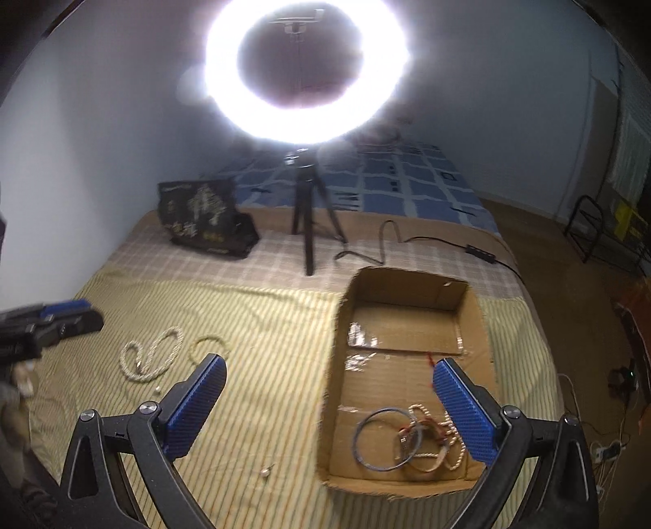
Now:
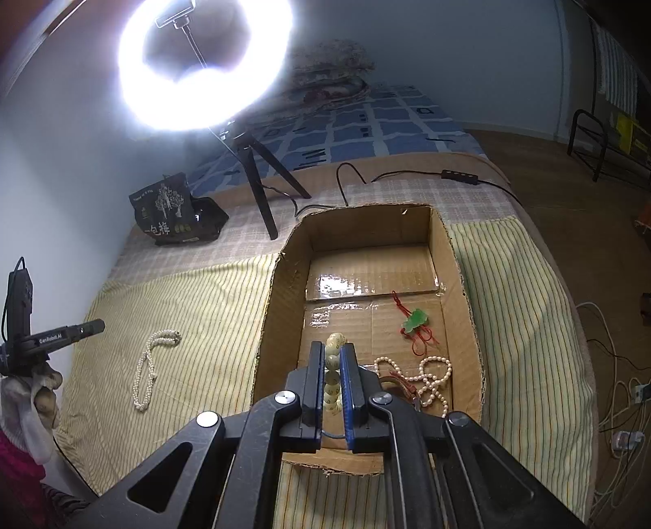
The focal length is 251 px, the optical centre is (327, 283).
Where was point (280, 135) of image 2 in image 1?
hidden
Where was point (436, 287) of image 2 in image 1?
[460, 351]
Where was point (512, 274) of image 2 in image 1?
[516, 347]
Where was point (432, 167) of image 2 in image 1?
[458, 240]
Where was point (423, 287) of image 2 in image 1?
[449, 350]
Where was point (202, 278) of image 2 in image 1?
[230, 296]
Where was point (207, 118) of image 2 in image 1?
[284, 138]
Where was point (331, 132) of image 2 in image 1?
[362, 177]
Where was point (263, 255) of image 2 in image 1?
[303, 290]
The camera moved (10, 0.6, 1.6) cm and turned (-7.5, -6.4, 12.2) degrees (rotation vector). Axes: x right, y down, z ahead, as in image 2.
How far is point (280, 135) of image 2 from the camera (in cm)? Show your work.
In image 1: hidden, so can't triangulate
Depth by eye ≈ 79.4 cm
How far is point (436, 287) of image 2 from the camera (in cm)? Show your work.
In image 1: (460, 351)
Lens distortion: too large to triangulate
Depth by eye ≈ 26.4 cm
